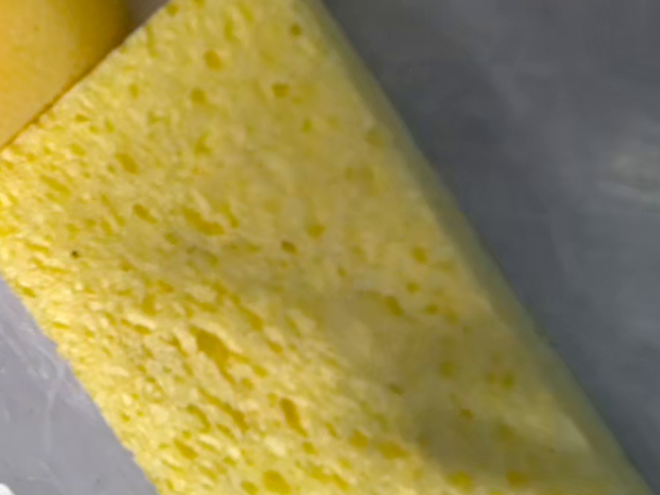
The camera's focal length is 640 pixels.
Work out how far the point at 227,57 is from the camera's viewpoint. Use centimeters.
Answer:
9.2 centimeters
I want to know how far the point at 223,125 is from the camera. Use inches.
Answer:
3.8 inches
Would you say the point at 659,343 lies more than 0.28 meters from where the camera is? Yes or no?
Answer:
no
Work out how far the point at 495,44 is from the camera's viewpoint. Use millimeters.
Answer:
105 millimeters
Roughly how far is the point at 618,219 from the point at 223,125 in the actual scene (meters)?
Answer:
0.059 meters
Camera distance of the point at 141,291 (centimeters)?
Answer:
11.4 centimeters
